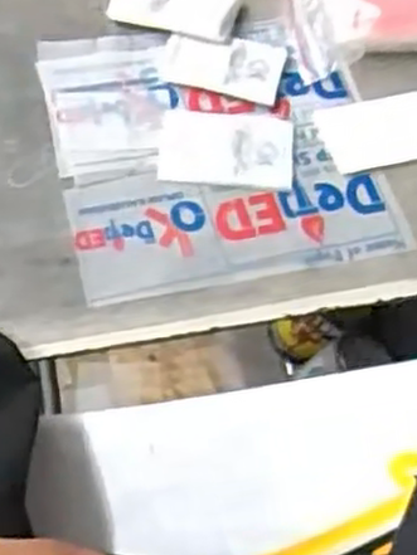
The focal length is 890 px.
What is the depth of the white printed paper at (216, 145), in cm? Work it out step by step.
Endpoints: (158, 146), (293, 152)
True size ≈ 9.8 cm
Apparent size = √((293 − 158)² + (152 − 146)²) = 135 px
Distance from the camera = focal length × true size ÷ apparent size = 890 × 9.8 ÷ 135 = 64.6 cm
